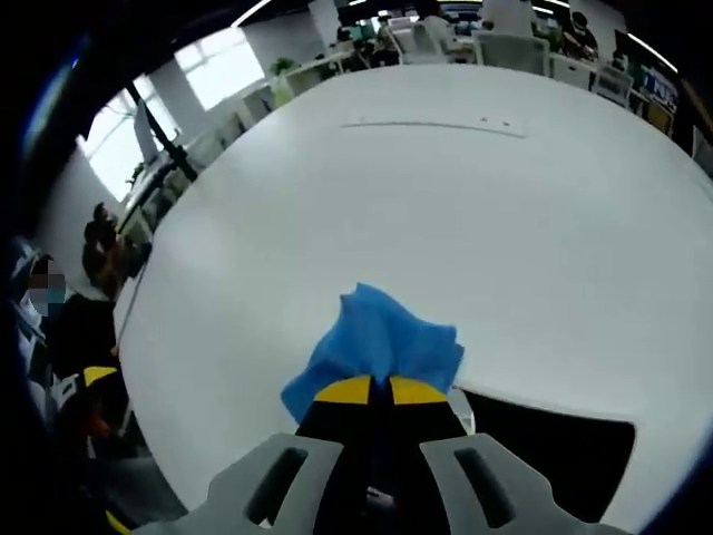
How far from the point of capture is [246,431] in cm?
13.2

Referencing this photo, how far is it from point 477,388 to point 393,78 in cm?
74.6

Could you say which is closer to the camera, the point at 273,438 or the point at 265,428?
the point at 273,438

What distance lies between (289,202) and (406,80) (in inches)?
20.23

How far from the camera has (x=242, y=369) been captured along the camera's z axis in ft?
0.531

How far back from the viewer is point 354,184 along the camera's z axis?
243 mm

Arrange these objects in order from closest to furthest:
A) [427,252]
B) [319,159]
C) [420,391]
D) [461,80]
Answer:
[420,391] < [427,252] < [319,159] < [461,80]

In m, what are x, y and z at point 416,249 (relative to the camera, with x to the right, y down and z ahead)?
(0.036, -0.019, 0.178)

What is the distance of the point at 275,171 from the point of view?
325mm

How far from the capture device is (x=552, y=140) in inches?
8.34

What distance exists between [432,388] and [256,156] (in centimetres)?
49.8

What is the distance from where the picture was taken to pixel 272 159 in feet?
1.177

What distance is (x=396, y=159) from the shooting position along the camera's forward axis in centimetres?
25.0

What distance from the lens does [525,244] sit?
0.153 meters

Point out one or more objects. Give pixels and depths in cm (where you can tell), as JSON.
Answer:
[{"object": "mirror", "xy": [546, 445]}, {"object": "cloth", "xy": [379, 343], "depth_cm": 11.8}, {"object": "seated person", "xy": [68, 323]}, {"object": "big white table", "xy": [446, 190], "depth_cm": 20.4}]

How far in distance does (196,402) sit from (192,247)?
0.790 ft

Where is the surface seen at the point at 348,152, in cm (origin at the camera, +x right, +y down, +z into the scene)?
(-2.9, -16.5, 29.0)

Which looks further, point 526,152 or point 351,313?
point 526,152
